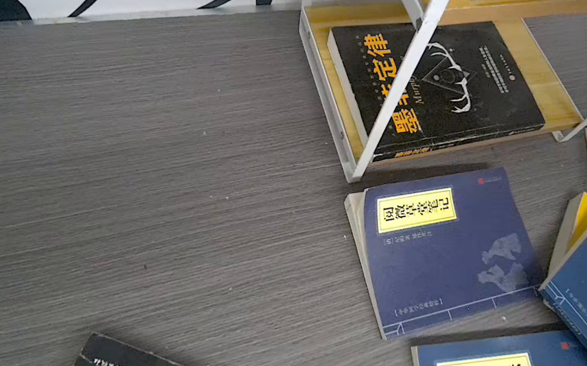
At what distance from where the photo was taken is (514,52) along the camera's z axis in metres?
0.47

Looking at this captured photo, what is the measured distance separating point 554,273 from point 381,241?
16.9 cm

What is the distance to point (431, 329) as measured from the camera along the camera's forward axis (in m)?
0.35

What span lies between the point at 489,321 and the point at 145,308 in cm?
31.2

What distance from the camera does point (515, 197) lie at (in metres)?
0.42

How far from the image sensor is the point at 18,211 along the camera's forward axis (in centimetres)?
35.5

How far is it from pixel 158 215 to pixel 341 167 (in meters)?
0.19

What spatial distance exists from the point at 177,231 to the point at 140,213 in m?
0.04

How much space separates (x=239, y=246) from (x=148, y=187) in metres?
0.10

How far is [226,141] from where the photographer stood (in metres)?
0.41

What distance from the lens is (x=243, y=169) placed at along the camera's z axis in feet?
1.31

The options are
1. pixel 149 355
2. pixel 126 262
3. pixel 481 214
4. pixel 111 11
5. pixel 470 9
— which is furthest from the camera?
pixel 111 11

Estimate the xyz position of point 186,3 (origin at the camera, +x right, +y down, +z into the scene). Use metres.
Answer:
(-0.132, -0.211, 0.506)

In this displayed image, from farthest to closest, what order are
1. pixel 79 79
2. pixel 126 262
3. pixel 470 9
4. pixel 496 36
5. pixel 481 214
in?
pixel 496 36 → pixel 79 79 → pixel 481 214 → pixel 126 262 → pixel 470 9

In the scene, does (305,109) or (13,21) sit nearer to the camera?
(305,109)

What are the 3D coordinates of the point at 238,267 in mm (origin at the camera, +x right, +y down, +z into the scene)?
(-48, 72, 355)

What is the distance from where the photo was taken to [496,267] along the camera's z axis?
37.2 centimetres

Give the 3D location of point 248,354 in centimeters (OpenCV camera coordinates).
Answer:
(-3.6, 13.4, 32.5)

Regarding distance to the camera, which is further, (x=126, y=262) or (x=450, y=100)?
(x=450, y=100)

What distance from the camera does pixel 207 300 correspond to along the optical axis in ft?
1.11

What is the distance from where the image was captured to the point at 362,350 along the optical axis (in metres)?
0.33

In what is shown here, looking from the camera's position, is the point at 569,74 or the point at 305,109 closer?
the point at 305,109

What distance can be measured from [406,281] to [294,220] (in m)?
0.12
